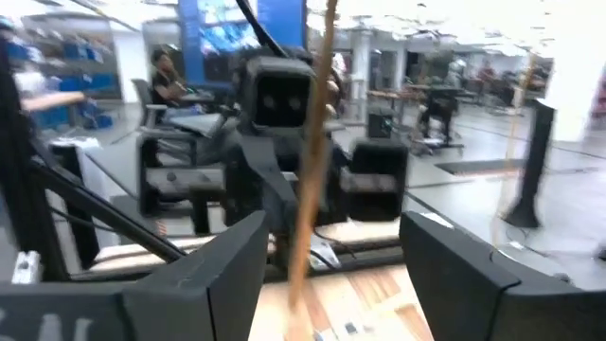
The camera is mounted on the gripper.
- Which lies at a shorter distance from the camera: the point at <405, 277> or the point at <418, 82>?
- The point at <405, 277> is nearer.
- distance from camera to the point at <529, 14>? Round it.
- Estimated at 4.7 m.
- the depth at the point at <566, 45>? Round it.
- Looks like 4.7 m.
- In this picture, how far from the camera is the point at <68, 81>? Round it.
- Its depth is about 4.6 m.
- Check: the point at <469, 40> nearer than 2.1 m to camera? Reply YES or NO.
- NO.
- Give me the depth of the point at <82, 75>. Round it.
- 4.6 m or so.
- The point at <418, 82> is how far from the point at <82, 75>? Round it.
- The distance is about 5.0 m.
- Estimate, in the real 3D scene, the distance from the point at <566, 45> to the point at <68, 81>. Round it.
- ~7.6 m
